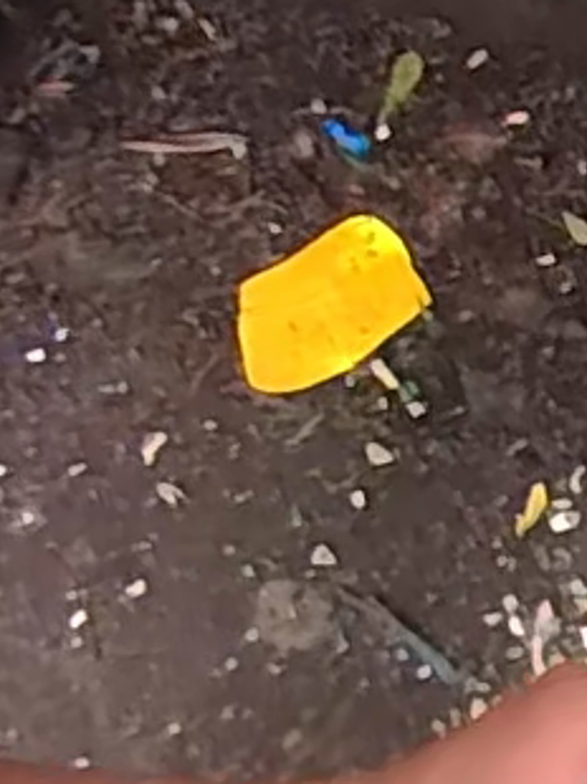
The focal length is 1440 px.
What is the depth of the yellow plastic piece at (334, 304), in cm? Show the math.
Endpoints: (241, 363), (412, 258)
True size ≈ 21.9 cm
Size in pixels = √((412 - 241)² + (363 - 258)²) = 201 px
Distance = focal length · true size / size in pixels = 1440 · 21.9 / 201 = 156.9 cm
